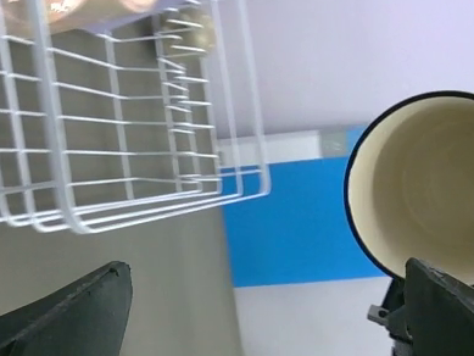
Q1. Measured from the camera, is the spot at 222,231 farther than the spot at 141,112?
A1. yes

Q2. Measured from the camera, is the spot at 457,255 farther than the spot at 45,159?
A2. no

Q3. Measured from the camera, is the spot at 27,349 farther than the spot at 311,210?
A3. no

